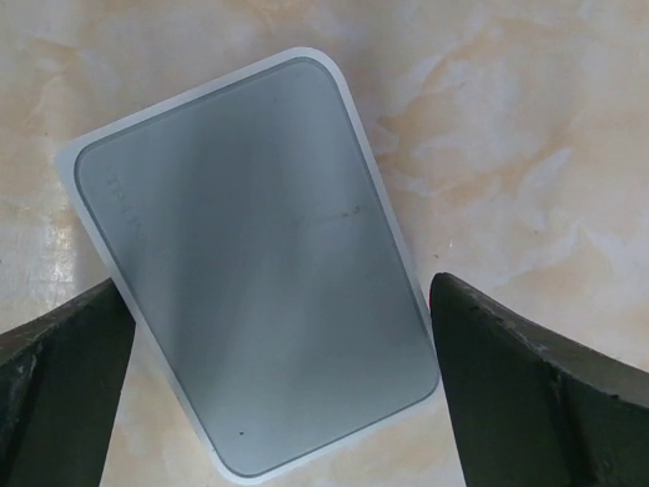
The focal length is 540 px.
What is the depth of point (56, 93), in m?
0.138
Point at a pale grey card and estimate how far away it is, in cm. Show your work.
Pixel: (255, 259)
Endpoints: (187, 92), (336, 442)
Size in pixels = sqrt((336 - 187)^2 + (442 - 92)^2) = 380 px
Physical size: about 9.8 cm
Depth = focal length * physical size / size in pixels = 540 * 9.8 / 380 = 13.9 cm
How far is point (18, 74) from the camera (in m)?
0.135
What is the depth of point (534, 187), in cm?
16.6
